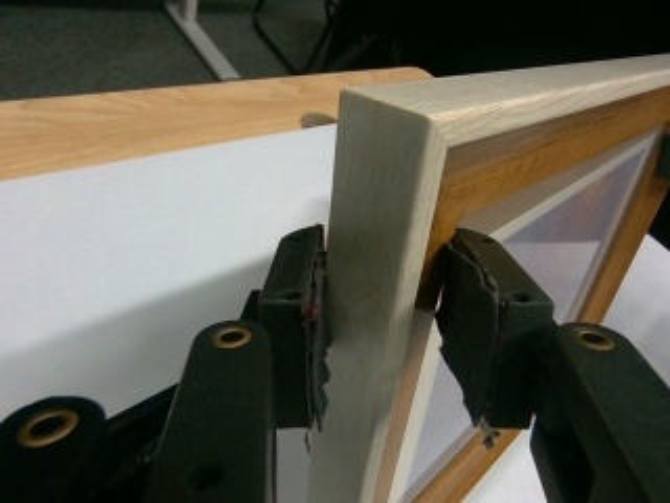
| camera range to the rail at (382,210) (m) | 0.086 |
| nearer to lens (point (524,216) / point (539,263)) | point (524,216) |
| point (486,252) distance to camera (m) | 0.091 |
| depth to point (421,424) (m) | 0.150 |
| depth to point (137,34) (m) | 1.519 |
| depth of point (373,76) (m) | 0.553 |
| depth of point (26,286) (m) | 0.227 |
